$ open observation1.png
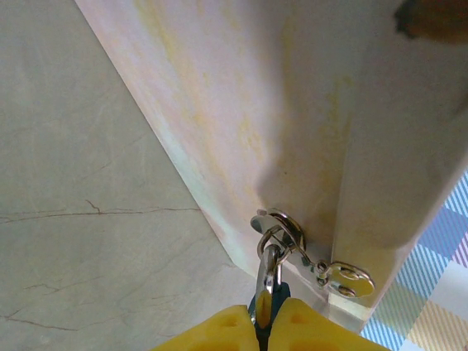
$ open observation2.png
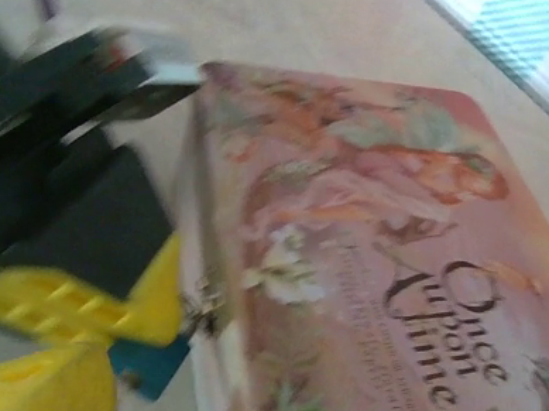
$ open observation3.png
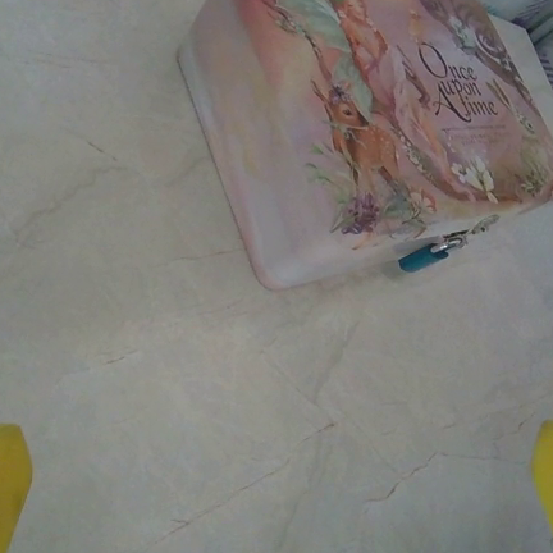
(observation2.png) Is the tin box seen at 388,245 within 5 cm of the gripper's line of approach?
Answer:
no
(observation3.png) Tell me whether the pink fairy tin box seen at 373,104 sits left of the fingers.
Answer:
no
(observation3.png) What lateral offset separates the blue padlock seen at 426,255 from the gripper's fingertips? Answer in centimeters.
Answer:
right: 10.0
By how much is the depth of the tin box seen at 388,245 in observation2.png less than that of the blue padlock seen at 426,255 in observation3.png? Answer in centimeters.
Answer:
8.4
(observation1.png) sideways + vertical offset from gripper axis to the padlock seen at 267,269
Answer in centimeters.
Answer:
right: 0.1, up: 1.8
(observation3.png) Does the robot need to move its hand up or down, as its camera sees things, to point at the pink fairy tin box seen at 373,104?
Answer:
up
